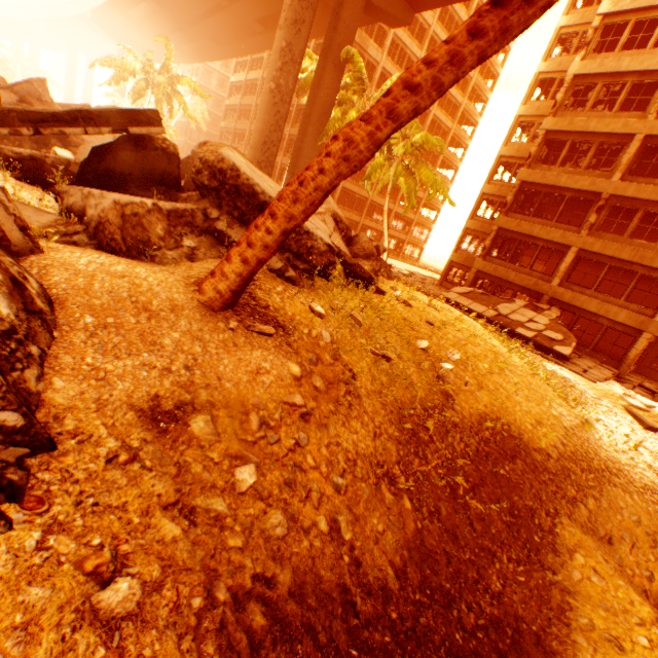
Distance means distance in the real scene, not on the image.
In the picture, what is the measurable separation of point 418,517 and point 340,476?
5.39 ft

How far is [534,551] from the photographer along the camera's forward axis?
6207 mm

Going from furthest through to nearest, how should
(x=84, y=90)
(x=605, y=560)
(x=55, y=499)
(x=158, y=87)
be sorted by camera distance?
(x=84, y=90) > (x=158, y=87) > (x=605, y=560) > (x=55, y=499)

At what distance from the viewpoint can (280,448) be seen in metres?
3.62

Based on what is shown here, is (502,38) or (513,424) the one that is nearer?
(502,38)

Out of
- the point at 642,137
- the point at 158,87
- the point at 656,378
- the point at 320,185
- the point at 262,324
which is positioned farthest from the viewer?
the point at 158,87

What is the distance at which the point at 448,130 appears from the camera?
43469mm

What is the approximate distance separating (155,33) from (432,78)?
57.3 meters

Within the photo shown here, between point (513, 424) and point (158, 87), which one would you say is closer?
point (513, 424)

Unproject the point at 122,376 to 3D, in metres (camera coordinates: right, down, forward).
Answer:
(-1.88, 0.44, 3.00)

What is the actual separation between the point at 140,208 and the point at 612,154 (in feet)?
90.5

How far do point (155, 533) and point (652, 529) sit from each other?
33.3 ft

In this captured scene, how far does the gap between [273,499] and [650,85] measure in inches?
1108

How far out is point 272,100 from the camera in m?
18.5

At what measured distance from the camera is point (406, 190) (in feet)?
66.8

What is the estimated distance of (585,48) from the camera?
1902 cm

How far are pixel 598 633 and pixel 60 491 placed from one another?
7.66m

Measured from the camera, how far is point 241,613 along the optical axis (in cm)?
242

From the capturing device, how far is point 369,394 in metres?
5.30

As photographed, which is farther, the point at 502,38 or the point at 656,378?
the point at 656,378

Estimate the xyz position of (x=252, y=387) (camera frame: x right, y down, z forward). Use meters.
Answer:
(-0.91, 0.69, 3.89)

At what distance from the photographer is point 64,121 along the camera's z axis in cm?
479

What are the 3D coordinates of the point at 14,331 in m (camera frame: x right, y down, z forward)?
(-2.43, 0.02, 2.55)
